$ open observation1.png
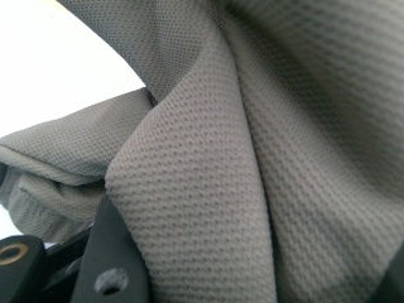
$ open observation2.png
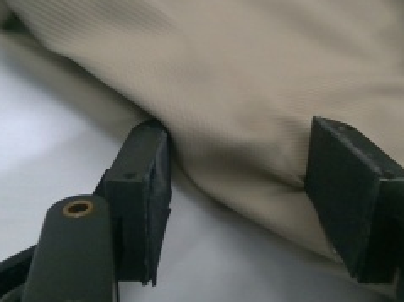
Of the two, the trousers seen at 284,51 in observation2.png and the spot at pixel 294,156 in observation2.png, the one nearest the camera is the spot at pixel 294,156 in observation2.png.
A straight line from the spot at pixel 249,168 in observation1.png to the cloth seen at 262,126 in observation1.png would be 1.0 cm long.
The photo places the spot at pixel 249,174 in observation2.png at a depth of 9.9 cm.
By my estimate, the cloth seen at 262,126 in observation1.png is 6.3 cm from the camera.
